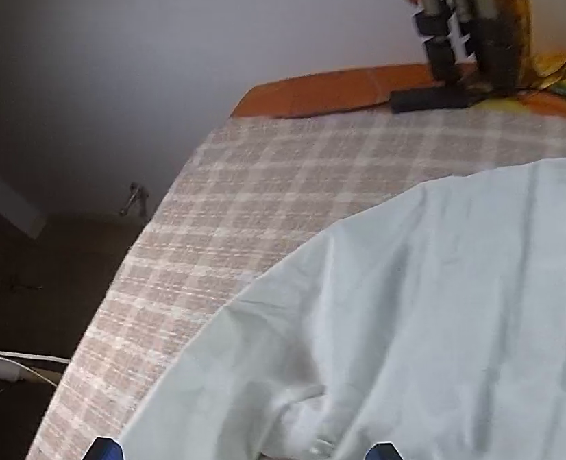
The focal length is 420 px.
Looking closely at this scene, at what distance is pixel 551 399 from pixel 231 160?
1.052 feet

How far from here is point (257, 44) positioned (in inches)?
17.39

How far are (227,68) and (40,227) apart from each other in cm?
103.8

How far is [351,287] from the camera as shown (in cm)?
24.7

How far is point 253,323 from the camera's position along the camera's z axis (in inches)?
9.98

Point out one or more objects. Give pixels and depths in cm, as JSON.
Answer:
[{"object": "shirt", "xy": [508, 371], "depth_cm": 17.2}, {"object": "tripod", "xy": [453, 15], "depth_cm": 29.1}]

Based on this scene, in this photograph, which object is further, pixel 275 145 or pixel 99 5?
pixel 99 5

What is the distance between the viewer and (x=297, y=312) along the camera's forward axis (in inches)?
9.81

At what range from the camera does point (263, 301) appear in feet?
0.857

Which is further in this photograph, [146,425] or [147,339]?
[147,339]

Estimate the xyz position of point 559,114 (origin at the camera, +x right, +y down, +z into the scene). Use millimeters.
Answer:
(202, -99, 263)

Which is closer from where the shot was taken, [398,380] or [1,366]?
[398,380]

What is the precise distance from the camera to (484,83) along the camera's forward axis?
31.0 centimetres

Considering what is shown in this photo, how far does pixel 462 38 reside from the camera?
31.1 centimetres

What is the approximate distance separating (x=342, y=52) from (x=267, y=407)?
0.344 metres

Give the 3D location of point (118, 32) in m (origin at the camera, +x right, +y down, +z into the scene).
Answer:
(-0.198, -0.268, 0.487)

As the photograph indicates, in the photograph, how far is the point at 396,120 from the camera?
32.8 centimetres

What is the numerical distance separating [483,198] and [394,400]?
13.6cm
